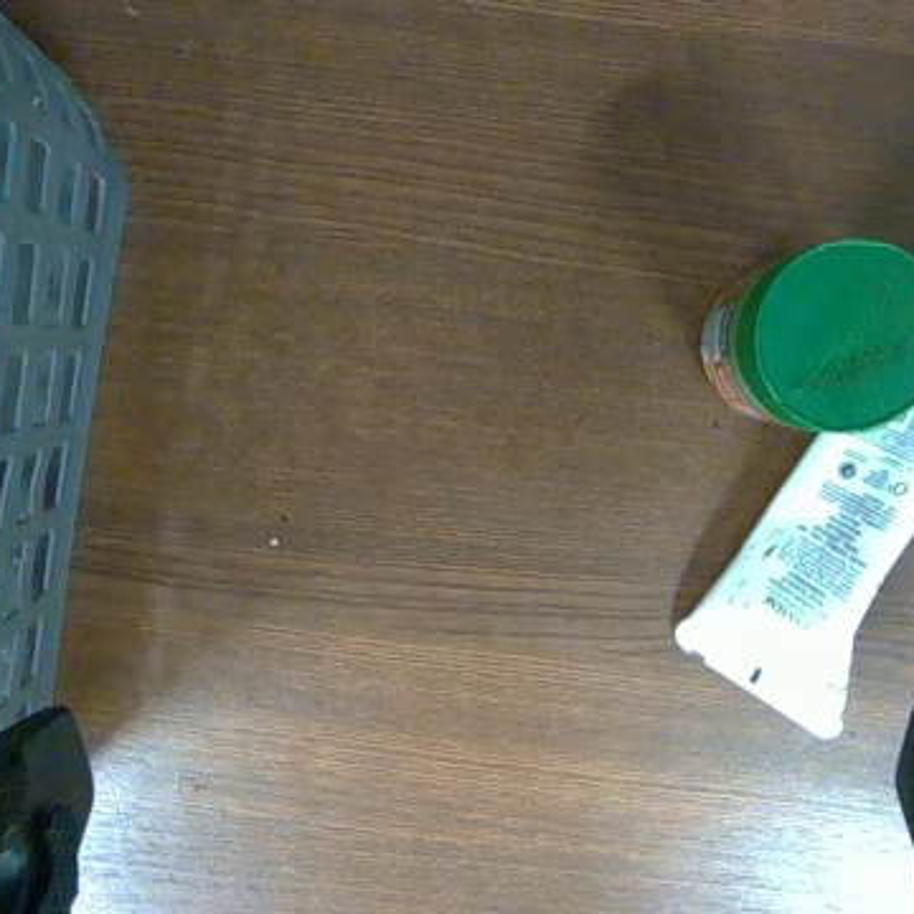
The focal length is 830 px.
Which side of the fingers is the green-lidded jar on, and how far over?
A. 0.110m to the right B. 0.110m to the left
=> A.
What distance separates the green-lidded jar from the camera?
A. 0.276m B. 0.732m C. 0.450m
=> A.
